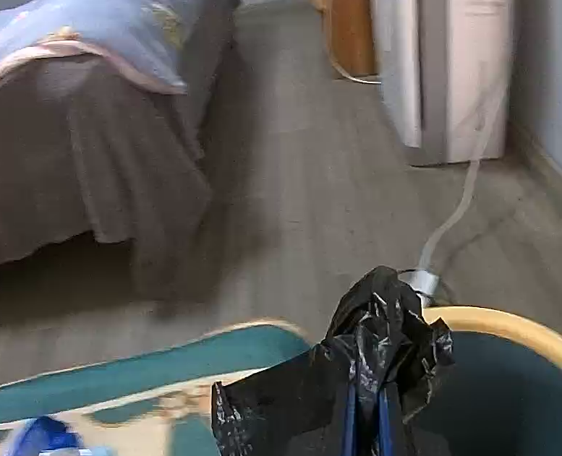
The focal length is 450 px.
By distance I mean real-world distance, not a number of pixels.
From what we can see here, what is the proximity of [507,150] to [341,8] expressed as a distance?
75.2cm

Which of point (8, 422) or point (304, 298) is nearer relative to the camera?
point (8, 422)

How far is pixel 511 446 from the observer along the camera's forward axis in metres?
0.371

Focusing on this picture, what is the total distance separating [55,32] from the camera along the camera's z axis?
0.648 meters

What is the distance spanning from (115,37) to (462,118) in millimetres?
723

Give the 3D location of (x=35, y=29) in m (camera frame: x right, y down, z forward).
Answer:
(-0.468, -0.376, 0.674)

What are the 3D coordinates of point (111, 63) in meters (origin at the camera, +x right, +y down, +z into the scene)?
(-0.293, -0.280, 0.681)

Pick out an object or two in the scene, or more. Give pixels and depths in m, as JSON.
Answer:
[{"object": "crumpled black plastic bag", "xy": [373, 339], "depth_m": 0.123}, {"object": "bed", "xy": [11, 108], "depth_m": 0.667}, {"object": "white appliance", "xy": [445, 28], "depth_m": 0.782}]

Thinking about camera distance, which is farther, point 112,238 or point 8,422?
point 112,238

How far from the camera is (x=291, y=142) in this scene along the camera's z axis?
1202 millimetres

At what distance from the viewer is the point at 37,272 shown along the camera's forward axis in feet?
3.283

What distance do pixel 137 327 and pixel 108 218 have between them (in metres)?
0.206

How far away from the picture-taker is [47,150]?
0.694 m

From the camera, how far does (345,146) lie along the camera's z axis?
1123mm

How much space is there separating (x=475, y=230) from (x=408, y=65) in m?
0.366

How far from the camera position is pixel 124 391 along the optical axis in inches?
14.93

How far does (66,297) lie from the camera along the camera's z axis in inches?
35.41

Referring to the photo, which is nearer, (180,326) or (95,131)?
(95,131)
